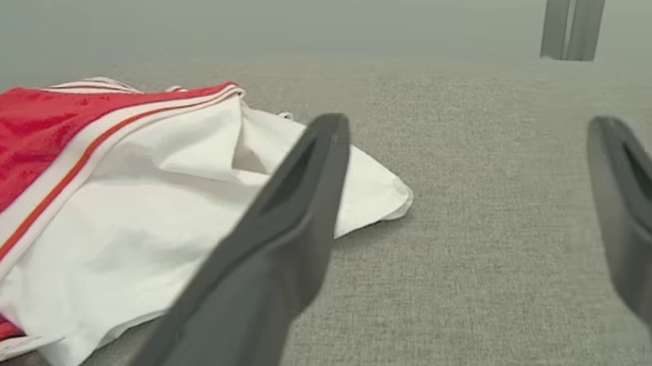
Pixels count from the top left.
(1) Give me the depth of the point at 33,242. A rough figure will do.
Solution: 284 millimeters
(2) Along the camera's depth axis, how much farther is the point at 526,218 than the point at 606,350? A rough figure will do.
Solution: 63 millimeters
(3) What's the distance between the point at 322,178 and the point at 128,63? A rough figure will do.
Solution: 476 millimeters
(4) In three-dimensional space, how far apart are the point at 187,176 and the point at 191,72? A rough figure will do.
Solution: 217 millimeters
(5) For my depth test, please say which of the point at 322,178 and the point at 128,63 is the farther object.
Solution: the point at 128,63
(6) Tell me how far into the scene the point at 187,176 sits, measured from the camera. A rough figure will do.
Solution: 297 millimeters
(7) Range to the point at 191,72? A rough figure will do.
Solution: 492 millimeters
